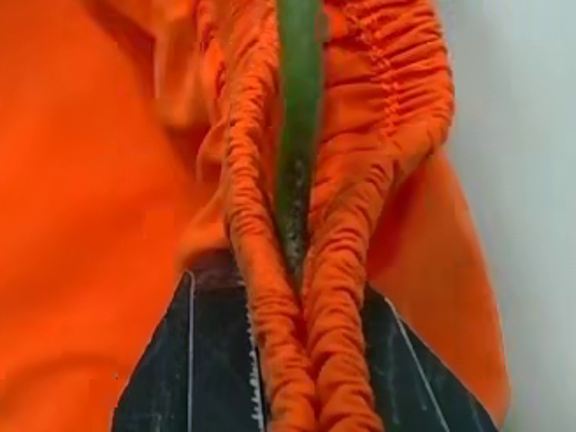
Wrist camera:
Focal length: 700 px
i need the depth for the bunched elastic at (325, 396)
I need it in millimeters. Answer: 62 millimeters
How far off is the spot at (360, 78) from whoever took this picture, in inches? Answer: 3.6 inches
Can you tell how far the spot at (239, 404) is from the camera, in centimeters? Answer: 6.0 centimeters
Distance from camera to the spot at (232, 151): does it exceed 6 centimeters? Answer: Yes
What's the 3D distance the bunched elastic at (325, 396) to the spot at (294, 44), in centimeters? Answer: 3.7 centimeters
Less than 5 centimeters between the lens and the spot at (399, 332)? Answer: No
